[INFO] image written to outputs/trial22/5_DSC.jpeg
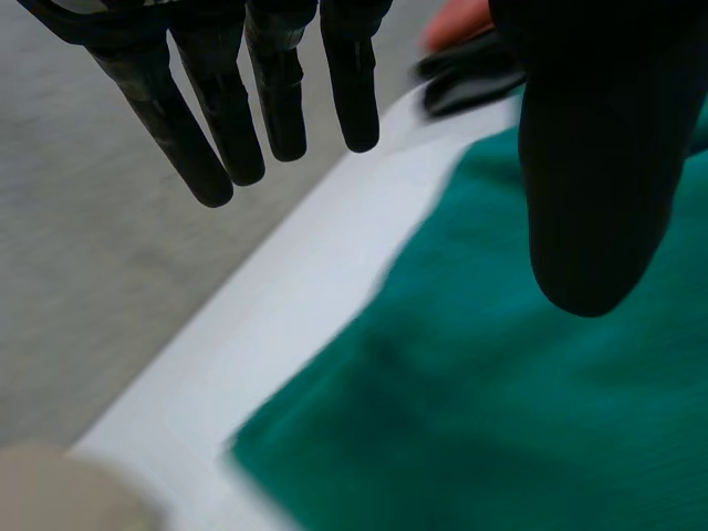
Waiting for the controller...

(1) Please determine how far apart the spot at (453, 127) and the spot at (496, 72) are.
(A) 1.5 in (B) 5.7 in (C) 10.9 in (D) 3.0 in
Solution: (D)
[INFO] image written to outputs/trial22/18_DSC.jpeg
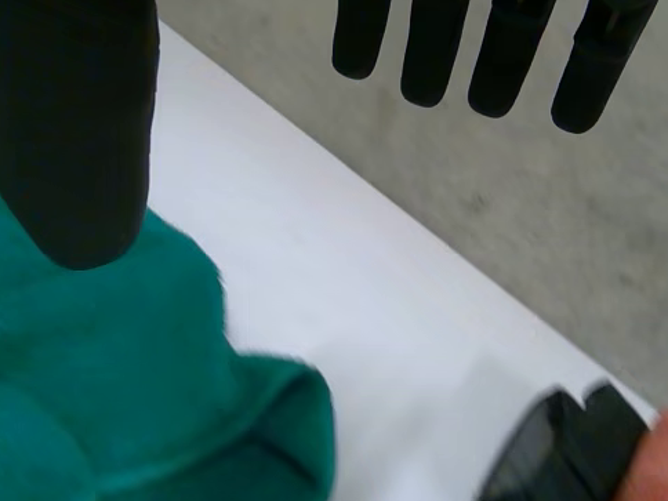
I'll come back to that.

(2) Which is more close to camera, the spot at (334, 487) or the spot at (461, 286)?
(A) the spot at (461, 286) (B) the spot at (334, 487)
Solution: (B)
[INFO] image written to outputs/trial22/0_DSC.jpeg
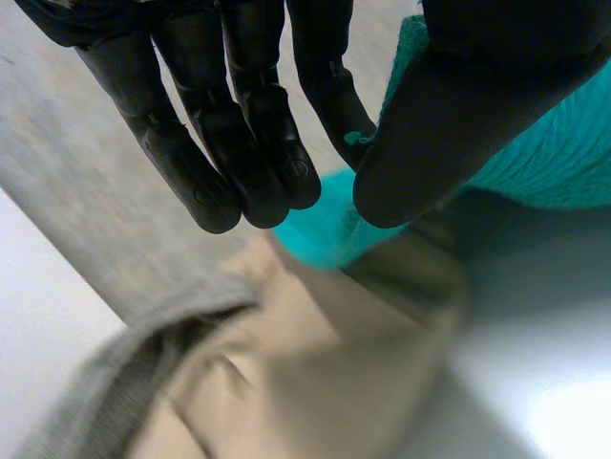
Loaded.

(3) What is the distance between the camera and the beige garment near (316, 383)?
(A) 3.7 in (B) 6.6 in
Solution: (B)
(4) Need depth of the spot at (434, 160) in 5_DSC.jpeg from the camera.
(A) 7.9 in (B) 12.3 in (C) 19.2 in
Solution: (C)
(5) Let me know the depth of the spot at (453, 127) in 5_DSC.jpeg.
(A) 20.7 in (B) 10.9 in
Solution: (A)
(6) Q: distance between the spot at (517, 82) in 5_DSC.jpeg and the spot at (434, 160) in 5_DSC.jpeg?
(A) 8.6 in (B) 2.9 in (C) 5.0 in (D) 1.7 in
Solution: (C)
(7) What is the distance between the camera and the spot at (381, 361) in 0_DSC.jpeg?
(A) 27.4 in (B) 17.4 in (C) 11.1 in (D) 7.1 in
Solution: (D)
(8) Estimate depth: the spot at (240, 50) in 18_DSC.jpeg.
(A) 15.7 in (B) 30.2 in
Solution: (B)
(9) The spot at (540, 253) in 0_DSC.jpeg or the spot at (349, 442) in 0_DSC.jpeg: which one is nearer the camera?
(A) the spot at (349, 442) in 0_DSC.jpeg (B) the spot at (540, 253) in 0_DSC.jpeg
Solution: (A)
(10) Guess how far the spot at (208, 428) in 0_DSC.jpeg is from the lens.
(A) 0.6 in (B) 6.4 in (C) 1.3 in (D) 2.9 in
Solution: (B)
